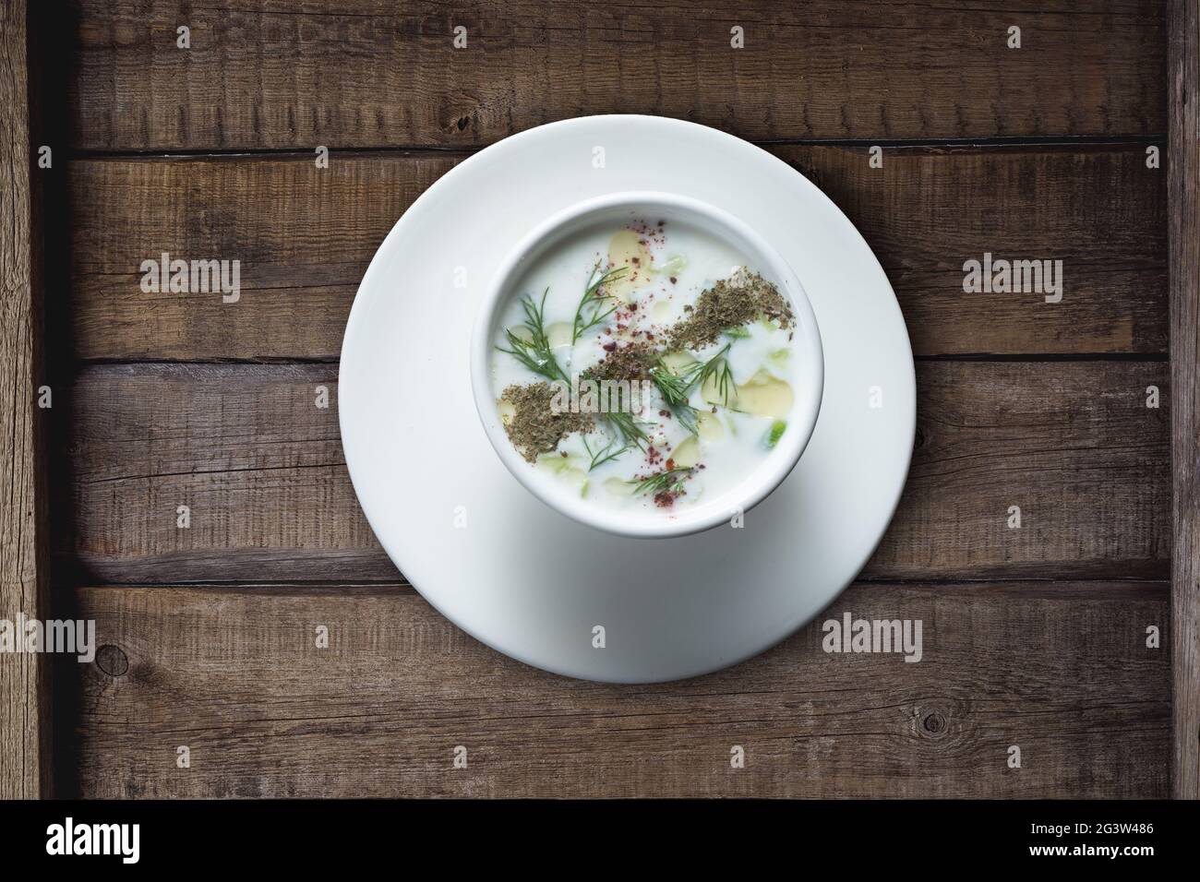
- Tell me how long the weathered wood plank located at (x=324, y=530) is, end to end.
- Best guess, 46.5 cm.
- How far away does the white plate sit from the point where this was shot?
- 48.4 cm or so.
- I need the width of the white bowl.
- roughly 12.2 cm
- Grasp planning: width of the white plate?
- About 21.9 cm.
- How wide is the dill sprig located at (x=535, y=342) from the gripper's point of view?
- Looks like 1.8 cm.
